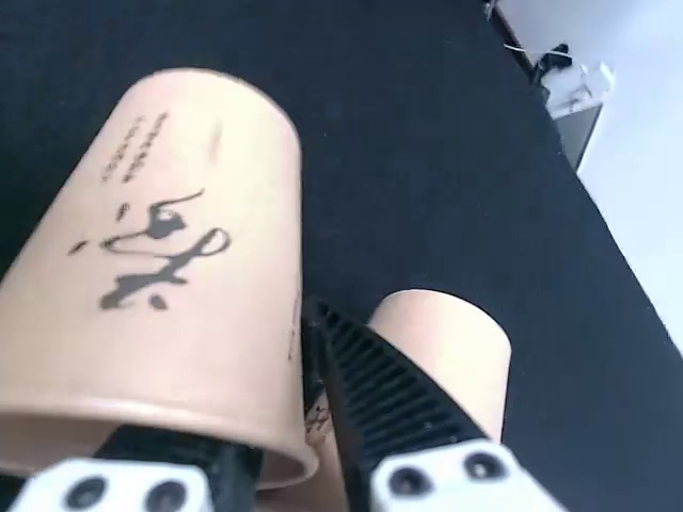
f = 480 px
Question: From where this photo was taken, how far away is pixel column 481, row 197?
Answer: About 25.1 centimeters from the camera.

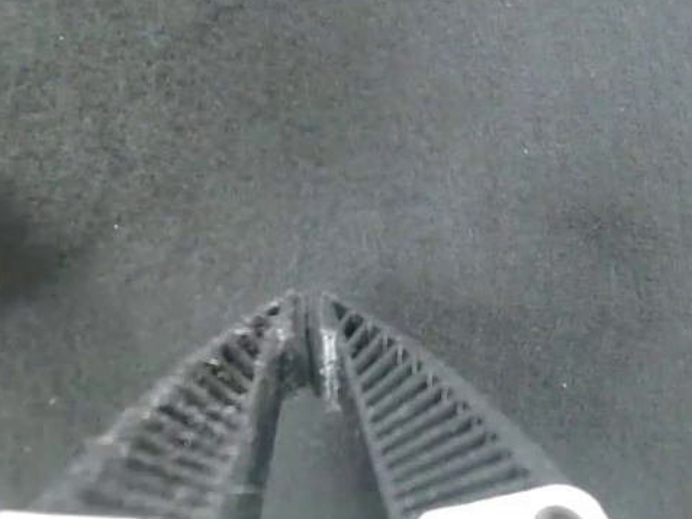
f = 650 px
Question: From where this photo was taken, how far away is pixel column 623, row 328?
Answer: About 18.8 centimeters from the camera.

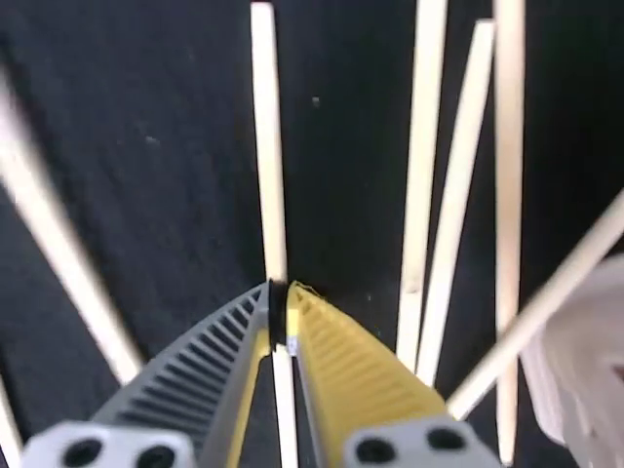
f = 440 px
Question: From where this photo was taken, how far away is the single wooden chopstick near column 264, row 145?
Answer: About 11.9 centimeters from the camera.

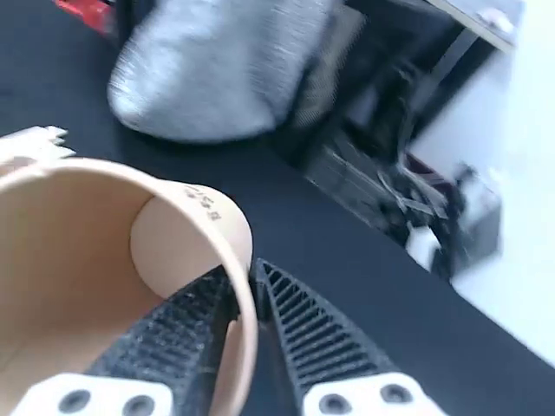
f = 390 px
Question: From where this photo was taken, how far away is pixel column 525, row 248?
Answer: About 90.1 centimeters from the camera.

